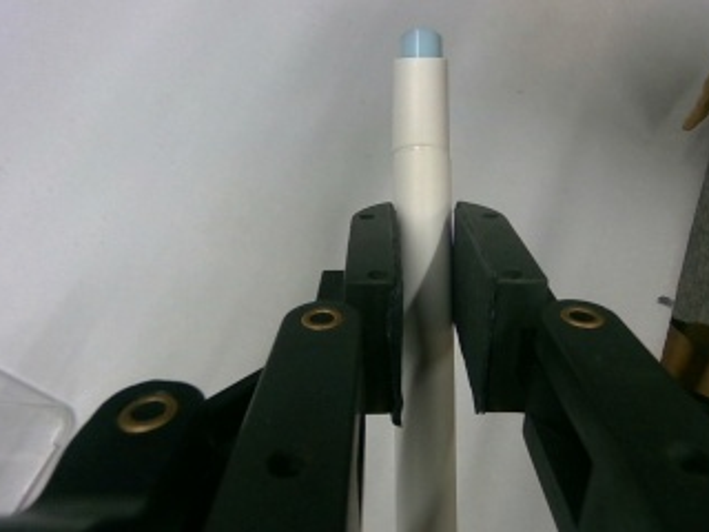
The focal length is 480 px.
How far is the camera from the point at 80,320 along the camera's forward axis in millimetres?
206

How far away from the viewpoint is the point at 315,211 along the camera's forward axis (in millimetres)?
211

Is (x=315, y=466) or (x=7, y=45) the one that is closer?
(x=315, y=466)

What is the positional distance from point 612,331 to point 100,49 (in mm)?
273

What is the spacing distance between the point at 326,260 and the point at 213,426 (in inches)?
5.45

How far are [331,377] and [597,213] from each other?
0.581ft

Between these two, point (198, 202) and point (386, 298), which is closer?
point (386, 298)

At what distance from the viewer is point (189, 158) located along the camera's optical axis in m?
0.23

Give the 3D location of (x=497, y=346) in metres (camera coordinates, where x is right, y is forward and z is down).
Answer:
(0.025, 0.081, 0.014)

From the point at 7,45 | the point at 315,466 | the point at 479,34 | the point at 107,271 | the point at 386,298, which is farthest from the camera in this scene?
the point at 7,45

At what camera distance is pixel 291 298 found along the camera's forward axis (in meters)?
0.20

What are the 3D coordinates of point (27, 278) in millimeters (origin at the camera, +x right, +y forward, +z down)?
(-138, 214, 5)

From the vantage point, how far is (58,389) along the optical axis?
0.20 meters

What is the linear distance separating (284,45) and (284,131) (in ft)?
0.17

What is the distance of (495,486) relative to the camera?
6.78 inches

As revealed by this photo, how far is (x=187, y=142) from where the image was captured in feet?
0.75

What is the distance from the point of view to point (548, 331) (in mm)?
70

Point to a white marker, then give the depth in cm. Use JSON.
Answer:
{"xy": [422, 200], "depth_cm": 9.4}
